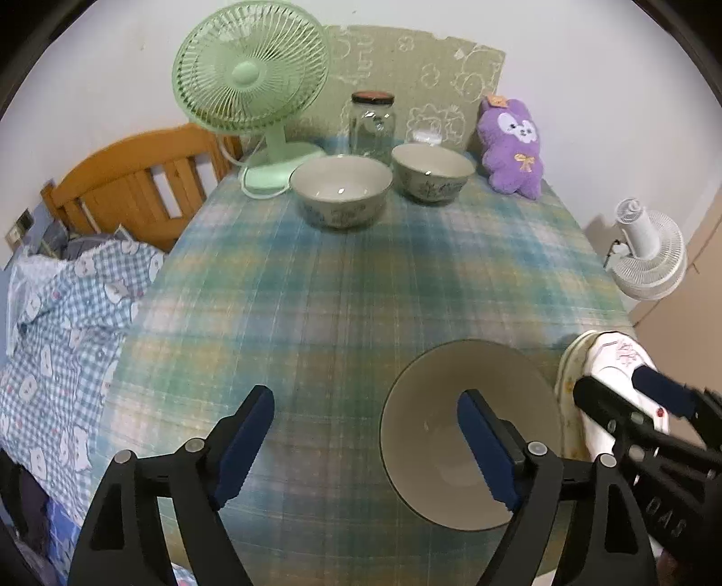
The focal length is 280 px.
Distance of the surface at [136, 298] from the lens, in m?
0.539 m.

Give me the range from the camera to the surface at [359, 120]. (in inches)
14.4 in.

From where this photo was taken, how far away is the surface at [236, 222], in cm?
35.3 cm.

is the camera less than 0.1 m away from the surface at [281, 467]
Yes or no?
No.

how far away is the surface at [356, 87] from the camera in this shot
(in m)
0.412 m.

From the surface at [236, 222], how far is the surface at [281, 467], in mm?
324 mm.

